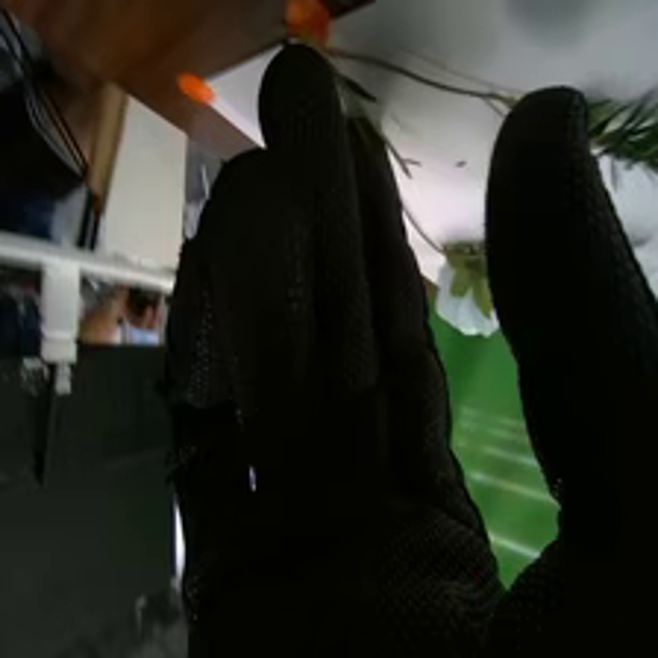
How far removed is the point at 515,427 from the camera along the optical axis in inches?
49.54

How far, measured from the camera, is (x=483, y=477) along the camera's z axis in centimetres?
129.3

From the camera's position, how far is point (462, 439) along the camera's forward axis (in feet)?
4.372

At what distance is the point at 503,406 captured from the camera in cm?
127.8

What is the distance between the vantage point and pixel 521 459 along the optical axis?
4.076ft

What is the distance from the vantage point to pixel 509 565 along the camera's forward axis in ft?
4.075

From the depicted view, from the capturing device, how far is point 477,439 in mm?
1310
